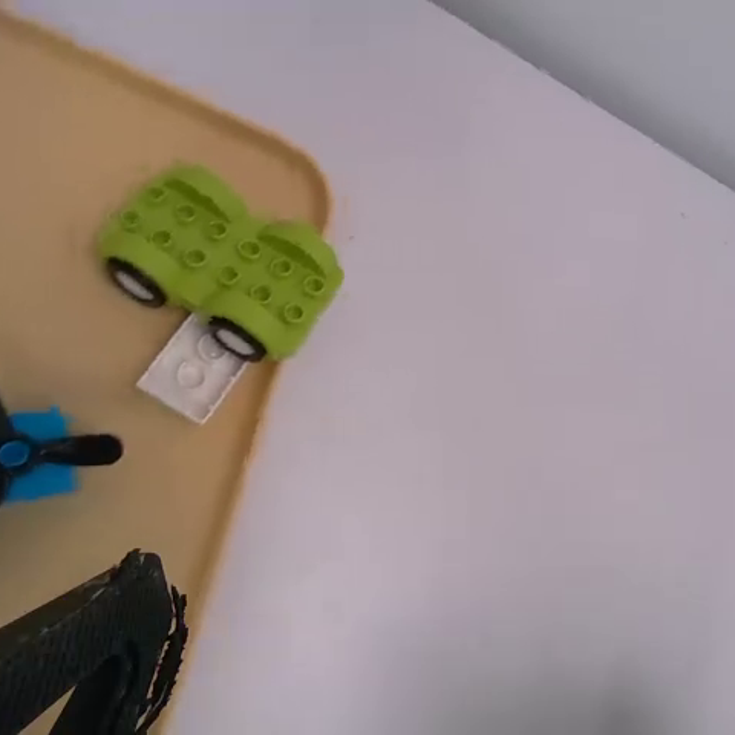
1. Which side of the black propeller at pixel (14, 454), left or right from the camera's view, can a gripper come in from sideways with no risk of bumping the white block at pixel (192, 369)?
left
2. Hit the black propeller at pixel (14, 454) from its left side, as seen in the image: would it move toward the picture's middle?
yes
